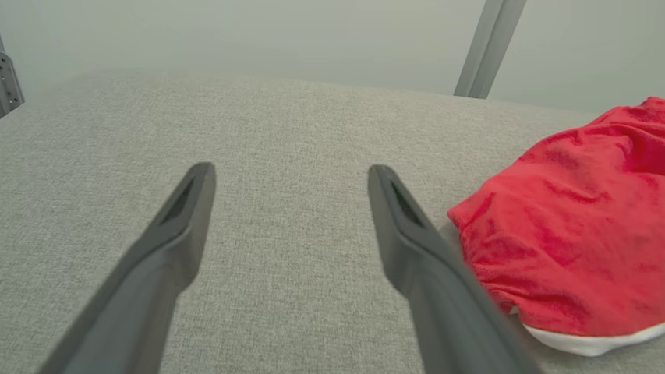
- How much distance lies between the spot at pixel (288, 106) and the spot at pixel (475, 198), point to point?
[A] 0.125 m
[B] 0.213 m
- [B]
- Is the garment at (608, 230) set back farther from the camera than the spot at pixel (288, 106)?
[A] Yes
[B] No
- [B]
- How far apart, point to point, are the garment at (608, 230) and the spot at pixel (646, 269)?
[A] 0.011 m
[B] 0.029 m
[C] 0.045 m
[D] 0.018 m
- [B]
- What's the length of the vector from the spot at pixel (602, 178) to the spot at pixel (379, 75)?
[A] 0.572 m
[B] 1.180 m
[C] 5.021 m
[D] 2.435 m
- [A]
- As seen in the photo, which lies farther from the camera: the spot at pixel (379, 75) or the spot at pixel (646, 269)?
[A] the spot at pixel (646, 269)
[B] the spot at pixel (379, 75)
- [B]
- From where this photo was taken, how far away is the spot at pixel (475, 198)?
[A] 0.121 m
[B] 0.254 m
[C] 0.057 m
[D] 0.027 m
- [B]
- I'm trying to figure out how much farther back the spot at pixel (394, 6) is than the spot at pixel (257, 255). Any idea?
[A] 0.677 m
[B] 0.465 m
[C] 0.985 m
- [B]
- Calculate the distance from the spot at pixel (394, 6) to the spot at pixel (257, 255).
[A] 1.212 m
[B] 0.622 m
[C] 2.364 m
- [B]
